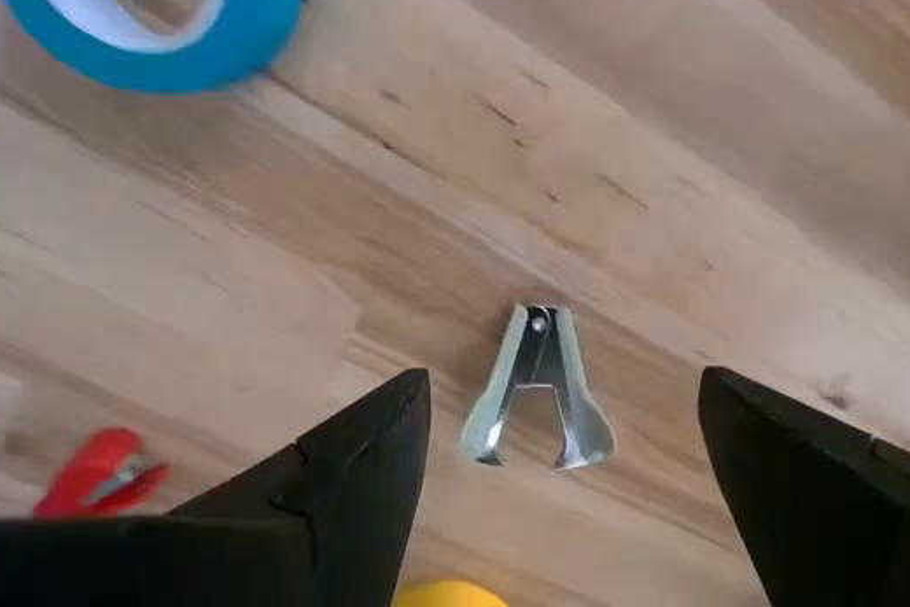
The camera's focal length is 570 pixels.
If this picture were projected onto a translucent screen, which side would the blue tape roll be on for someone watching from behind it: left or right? Right.
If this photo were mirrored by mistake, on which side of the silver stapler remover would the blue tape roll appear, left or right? Right.
